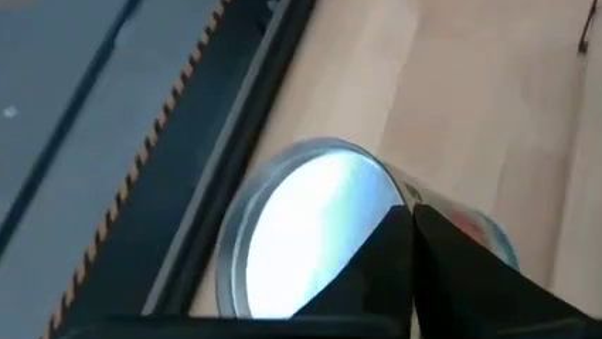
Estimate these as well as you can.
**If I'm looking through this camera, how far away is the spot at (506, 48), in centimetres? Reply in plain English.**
I'd estimate 34.3 centimetres.

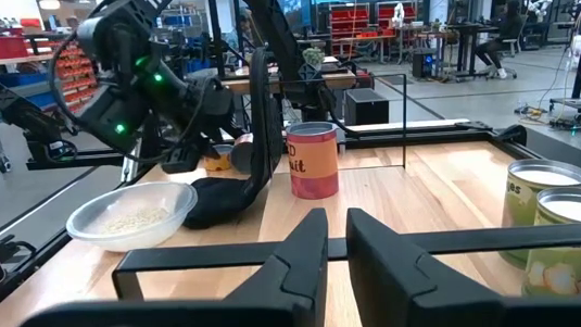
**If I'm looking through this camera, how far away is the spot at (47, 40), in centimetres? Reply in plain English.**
I'd estimate 434.8 centimetres.

